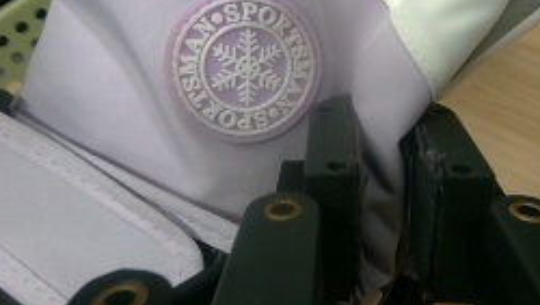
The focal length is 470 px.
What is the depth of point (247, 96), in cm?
9.4
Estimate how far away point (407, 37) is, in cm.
9.3
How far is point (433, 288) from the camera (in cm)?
8.1
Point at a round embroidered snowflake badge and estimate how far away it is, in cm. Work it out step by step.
Location: (245, 59)
Edges: (201, 7), (289, 125)
Size in pixels = √((289 − 201)² + (125 − 7)²) = 147 px
Actual size ≈ 2.9 cm
Depth = focal length × actual size / size in pixels = 470 × 2.9 / 147 = 9.3 cm
